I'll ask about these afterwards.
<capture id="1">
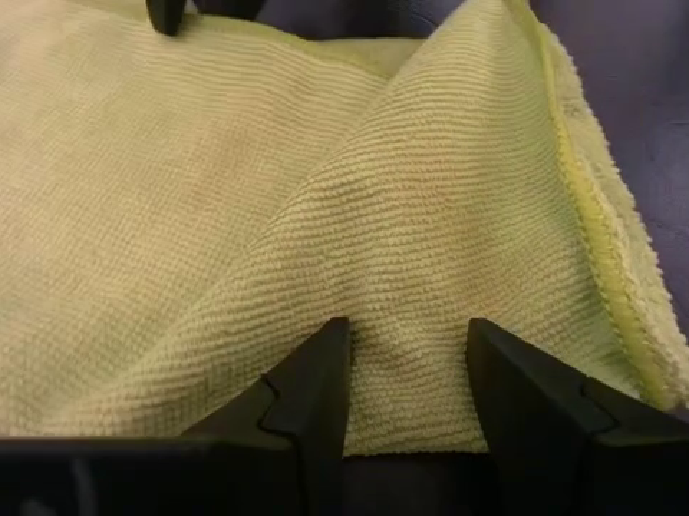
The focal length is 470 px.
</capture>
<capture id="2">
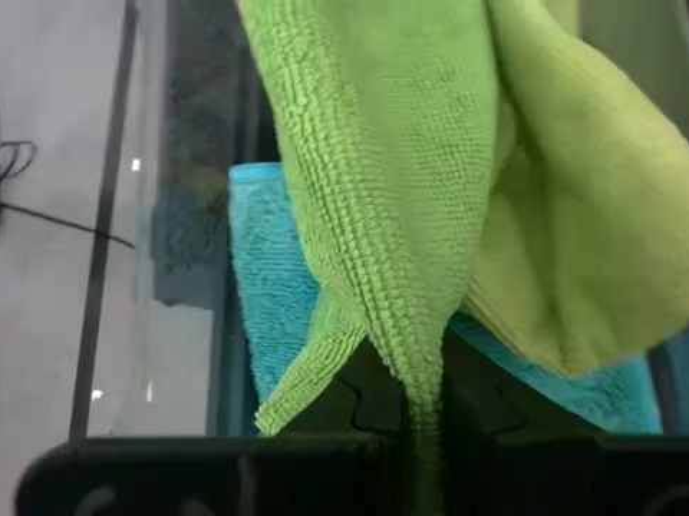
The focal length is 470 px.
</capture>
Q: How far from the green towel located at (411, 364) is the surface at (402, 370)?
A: 0.4 centimetres
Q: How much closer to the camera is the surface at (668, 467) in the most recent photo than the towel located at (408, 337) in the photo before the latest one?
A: 7.0 centimetres
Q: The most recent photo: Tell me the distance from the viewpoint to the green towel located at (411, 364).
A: 8.2 centimetres
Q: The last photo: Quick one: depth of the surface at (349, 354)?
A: 9.2 centimetres
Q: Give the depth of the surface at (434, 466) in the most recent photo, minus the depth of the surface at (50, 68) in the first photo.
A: -7.2 centimetres
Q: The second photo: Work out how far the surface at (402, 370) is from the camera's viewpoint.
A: 7.9 centimetres
